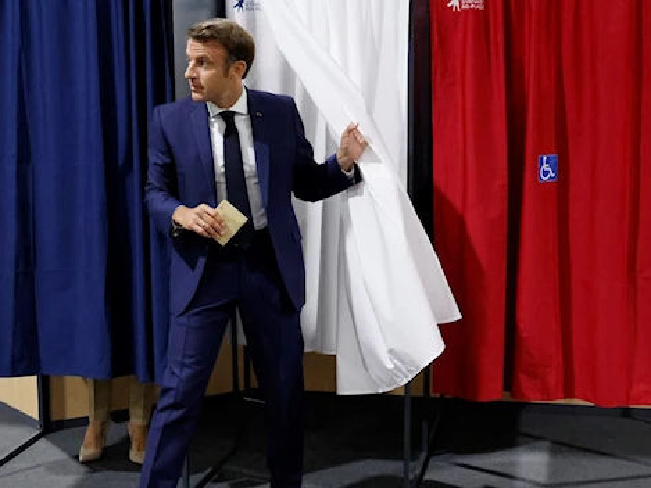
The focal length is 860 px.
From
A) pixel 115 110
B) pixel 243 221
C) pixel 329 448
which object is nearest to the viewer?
pixel 243 221

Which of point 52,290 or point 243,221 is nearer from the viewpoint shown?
point 243,221

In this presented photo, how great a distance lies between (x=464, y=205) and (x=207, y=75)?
92 cm

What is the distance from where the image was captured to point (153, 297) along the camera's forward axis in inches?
107

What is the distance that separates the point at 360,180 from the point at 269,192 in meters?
0.27

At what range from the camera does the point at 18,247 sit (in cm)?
277

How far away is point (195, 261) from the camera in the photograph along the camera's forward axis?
2417 millimetres

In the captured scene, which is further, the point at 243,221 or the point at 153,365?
the point at 153,365

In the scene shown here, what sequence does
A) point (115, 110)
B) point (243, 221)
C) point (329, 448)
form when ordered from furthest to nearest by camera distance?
point (329, 448) → point (115, 110) → point (243, 221)

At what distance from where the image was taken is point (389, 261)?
2.47 m

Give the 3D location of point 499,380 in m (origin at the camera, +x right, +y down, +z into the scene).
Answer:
(0.56, 0.44, 2.76)

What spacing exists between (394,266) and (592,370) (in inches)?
30.8

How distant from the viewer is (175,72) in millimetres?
2722

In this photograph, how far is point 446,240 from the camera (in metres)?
2.77

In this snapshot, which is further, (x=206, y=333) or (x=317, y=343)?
(x=317, y=343)

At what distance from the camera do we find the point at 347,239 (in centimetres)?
258

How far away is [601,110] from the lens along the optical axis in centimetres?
262

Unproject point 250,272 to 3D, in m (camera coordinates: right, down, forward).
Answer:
(-0.21, 0.08, 2.43)

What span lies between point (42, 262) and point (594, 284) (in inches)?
69.6

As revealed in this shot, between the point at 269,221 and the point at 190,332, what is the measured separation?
0.39 m

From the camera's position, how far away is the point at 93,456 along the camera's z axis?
122 inches

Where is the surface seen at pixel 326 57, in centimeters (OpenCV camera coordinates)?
(0, -54, 248)

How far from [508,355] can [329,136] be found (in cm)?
94
